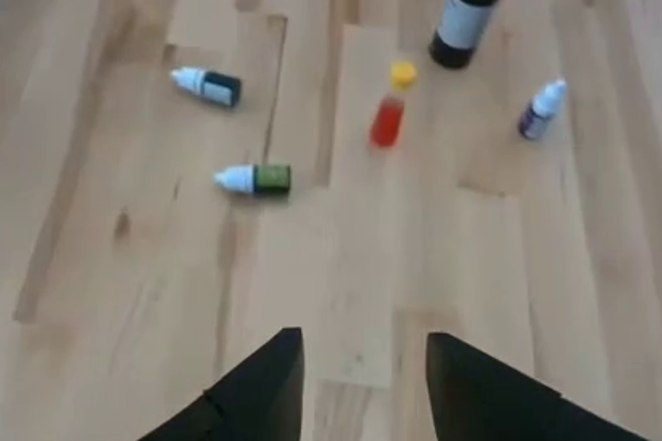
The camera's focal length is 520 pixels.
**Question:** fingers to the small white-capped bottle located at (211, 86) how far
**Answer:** 29.3 centimetres away.

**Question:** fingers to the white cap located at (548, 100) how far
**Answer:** 31.0 centimetres away.

